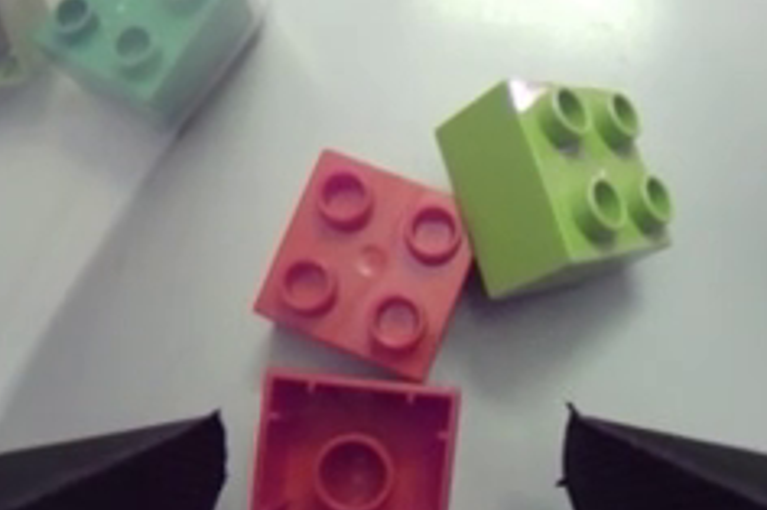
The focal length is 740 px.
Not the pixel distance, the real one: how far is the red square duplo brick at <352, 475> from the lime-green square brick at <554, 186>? It's about 5.7 centimetres.
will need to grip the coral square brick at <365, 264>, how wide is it I'd put it at 3.2 centimetres.
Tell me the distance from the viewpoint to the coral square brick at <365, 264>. About 12.4 centimetres from the camera.
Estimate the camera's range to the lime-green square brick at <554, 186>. Roughly 11.1 centimetres from the viewpoint.
